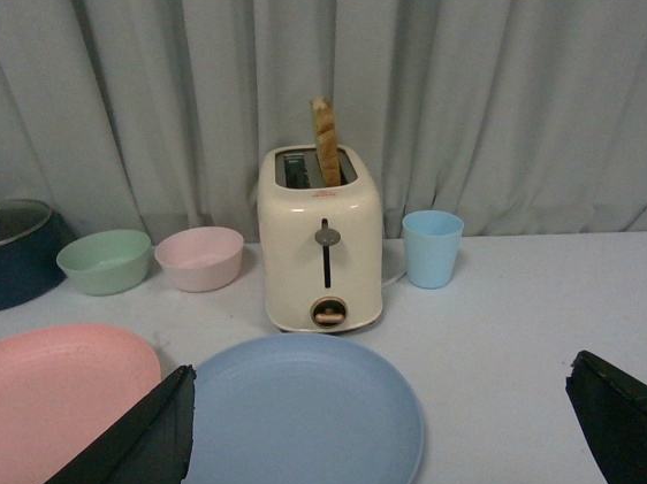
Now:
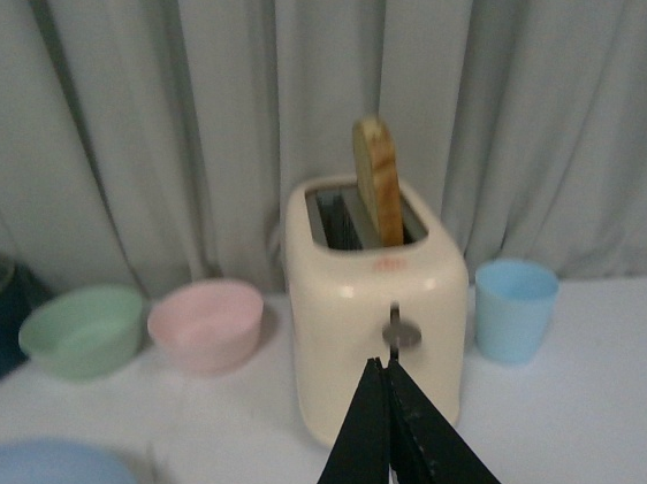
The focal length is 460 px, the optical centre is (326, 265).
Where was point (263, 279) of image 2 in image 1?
[244, 228]
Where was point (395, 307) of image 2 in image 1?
[324, 218]
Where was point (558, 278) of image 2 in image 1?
[482, 234]
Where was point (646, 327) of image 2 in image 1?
[540, 267]
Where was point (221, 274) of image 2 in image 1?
[212, 223]
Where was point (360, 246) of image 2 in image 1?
[309, 187]
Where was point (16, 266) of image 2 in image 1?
[52, 211]
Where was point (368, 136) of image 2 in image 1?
[316, 108]
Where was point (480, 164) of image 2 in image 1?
[412, 138]
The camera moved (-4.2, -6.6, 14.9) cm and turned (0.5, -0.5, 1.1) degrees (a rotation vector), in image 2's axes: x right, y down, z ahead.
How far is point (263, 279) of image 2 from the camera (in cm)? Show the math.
In image 1: (244, 228)
Lens distortion: small
Without the rotation = (244, 228) rotated by (-0.5, 0.5, -1.1) degrees = (248, 234)
Parallax in y = 234 - 279 = -45 px
Pixels from centre = 234 - 265 = -31 px
Depth = (focal length * move down - pixels from centre * move ahead) / parallax = (460 * (-6.6) - (-31) * 14.9) / (-45) = (-3036 - (-461.9)) / (-45) = -2574.1 / (-45) = 57.2 cm
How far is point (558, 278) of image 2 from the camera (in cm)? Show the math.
In image 1: (482, 234)
Lens distortion: small
Without the rotation = (482, 234) rotated by (-0.5, 0.5, -1.1) degrees = (486, 235)
Parallax in x = 486 - 558 = -72 px
Pixels from centre = 486 - 326 = 160 px
Depth = (focal length * move right - pixels from centre * move ahead) / parallax = (460 * (-4.2) - 160 * 14.9) / (-72) = (-1932 - 2384) / (-72) = -4316 / (-72) = 59.9 cm
